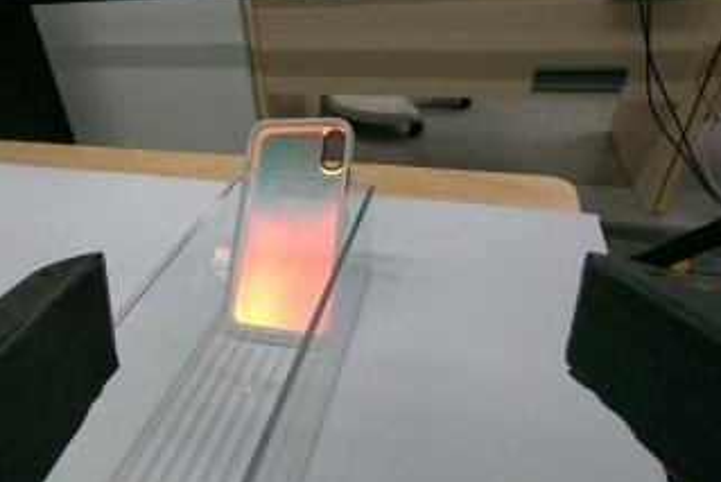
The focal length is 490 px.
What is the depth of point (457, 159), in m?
1.767
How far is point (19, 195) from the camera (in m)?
0.519
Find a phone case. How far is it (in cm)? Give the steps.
Pixel: (297, 173)
Endpoints: (276, 330), (303, 119)
Size in pixels = √((303 - 276)² + (330 - 119)²) = 213 px
Real size ≈ 14.3 cm
Distance from the camera = focal length × real size / size in pixels = 490 × 14.3 / 213 = 32.9 cm
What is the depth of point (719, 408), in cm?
6.5
